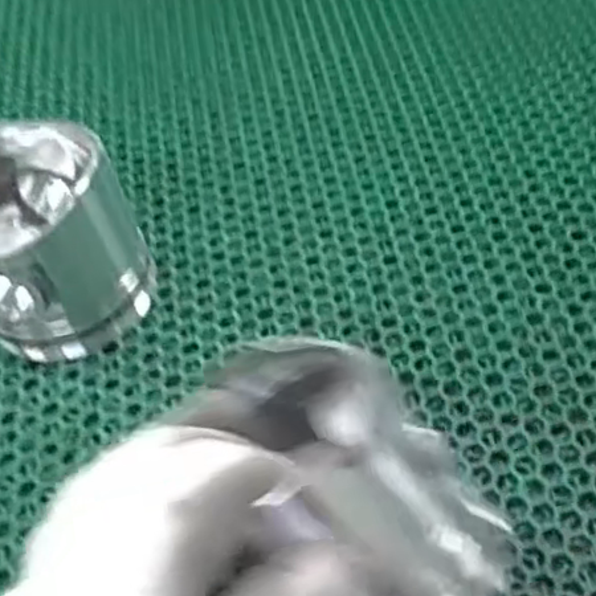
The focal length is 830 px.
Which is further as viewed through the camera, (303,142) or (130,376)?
(303,142)

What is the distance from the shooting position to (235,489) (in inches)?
8.93

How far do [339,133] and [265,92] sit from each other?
2.61 inches

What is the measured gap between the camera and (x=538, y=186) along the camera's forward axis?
468 millimetres

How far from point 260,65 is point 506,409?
31.0cm

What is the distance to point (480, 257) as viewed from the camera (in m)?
0.444

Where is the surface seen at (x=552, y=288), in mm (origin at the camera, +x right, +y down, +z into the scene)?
(133, -5, 423)

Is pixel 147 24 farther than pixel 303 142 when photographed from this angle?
Yes

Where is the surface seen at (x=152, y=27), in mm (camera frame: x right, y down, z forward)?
(-102, -193, 618)

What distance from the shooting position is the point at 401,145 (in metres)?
0.506

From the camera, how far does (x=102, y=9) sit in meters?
0.640

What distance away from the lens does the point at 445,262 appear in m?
0.444

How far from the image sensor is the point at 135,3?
63.9cm

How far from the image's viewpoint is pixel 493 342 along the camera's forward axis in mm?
406

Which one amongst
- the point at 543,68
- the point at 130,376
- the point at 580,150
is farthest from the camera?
the point at 543,68

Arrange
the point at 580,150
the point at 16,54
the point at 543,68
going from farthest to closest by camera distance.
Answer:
the point at 16,54 → the point at 543,68 → the point at 580,150

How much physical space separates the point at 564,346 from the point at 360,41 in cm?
27.6

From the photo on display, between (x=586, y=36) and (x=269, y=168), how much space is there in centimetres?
23.2

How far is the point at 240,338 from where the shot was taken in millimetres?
431

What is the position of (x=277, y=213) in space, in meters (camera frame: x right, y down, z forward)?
(-0.011, -0.048, 0.486)

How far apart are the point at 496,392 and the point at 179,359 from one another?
16.0cm

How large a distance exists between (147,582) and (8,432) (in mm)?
230
